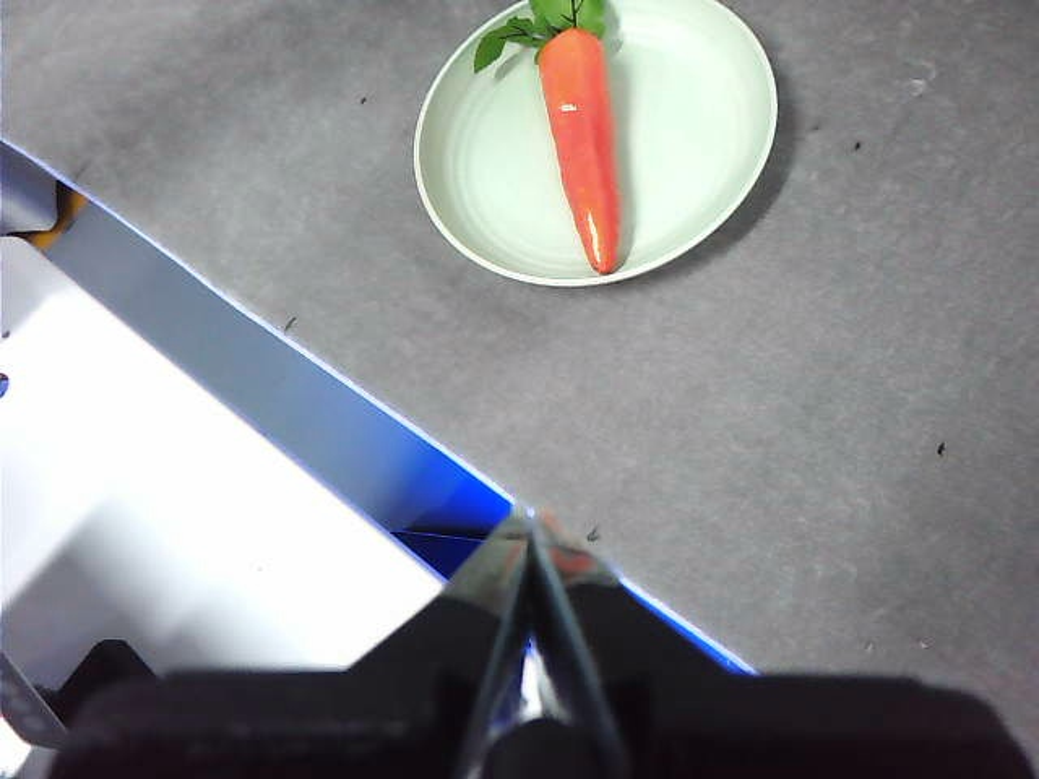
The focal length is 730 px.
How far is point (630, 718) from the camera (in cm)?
6.7
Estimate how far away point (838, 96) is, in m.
0.40
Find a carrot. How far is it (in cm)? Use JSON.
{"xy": [564, 31], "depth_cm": 41.9}
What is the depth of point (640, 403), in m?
0.37
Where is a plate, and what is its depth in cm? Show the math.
Location: (690, 73)
Edges: (414, 142), (770, 142)
Span in pixels = 770 - 414 = 356 px
Actual span ~ 19.5 cm
Depth = focal length * actual span / span in pixels = 730 * 19.5 / 356 = 40.0 cm
